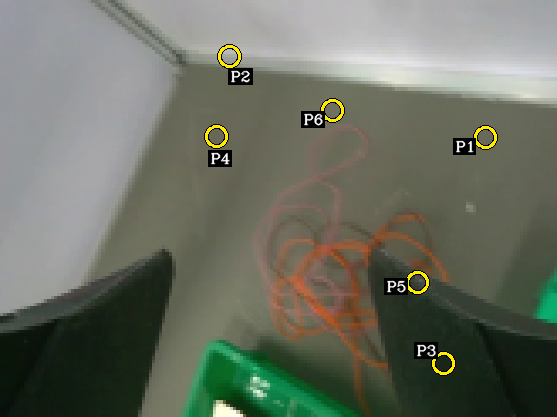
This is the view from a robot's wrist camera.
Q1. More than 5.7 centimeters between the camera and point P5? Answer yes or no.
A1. yes

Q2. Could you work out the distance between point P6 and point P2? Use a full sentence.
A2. The distance from point P6 to point P2 is 26.1 centimeters.

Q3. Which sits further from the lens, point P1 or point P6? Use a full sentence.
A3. Of point P6 and point P1, the one farther from the camera is point P6.

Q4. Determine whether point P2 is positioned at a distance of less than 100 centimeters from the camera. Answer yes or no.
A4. yes

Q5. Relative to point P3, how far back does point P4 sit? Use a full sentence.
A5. Relative to point P3, point P4 is further back by 47.9 centimeters.

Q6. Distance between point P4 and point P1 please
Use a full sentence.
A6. The direct distance between point P4 and point P1 works out to 38.4 centimeters.

